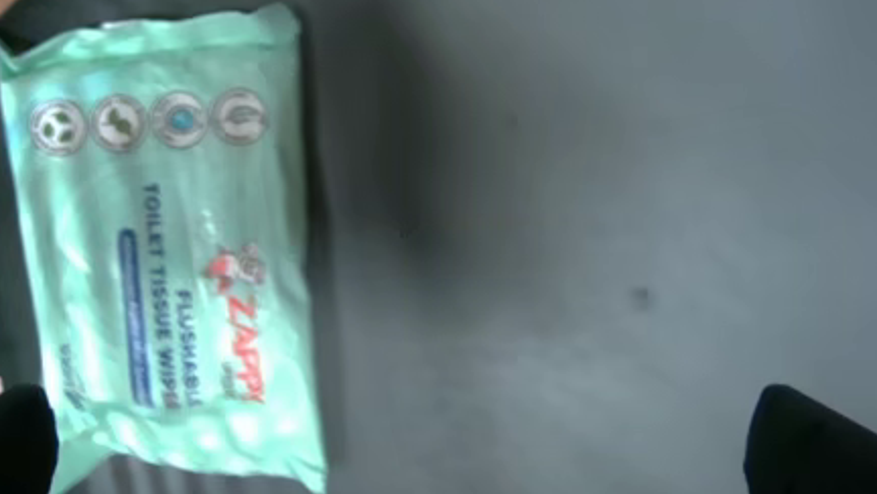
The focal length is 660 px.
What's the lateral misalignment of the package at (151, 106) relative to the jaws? 6.0 centimeters to the left
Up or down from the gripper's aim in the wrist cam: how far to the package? 1.8 centimeters up
